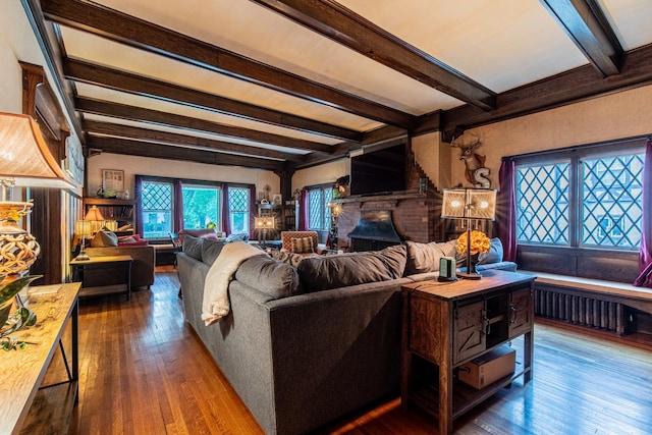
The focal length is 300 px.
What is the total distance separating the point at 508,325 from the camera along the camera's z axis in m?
2.01

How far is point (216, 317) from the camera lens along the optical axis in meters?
1.89

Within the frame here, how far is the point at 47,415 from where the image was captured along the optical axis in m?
1.82

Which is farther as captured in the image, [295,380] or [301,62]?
[301,62]

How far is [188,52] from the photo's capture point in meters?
2.82

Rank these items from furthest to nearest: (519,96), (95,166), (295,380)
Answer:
(95,166), (519,96), (295,380)

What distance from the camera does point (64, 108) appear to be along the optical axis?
3520 millimetres

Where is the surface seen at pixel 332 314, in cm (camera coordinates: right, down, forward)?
(4, 53, 166)

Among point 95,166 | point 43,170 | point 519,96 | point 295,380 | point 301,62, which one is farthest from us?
point 95,166

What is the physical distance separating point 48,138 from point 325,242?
5.64m

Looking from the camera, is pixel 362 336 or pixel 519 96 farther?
pixel 519 96

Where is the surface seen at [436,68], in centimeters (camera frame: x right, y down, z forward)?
(119, -161, 326)

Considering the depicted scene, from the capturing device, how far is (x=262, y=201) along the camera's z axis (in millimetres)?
8758

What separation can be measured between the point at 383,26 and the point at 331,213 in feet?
15.8

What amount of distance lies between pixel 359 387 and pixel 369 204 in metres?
4.29

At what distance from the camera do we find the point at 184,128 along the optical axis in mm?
5125

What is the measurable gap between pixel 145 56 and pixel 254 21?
141cm

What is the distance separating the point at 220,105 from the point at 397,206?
3.23 metres

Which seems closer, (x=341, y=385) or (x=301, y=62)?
(x=341, y=385)

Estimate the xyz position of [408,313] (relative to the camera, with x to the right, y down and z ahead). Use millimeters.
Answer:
(504, 588, 1853)

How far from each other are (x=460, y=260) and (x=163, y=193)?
736 centimetres

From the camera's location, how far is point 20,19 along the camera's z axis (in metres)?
1.89

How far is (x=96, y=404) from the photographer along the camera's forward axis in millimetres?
1910
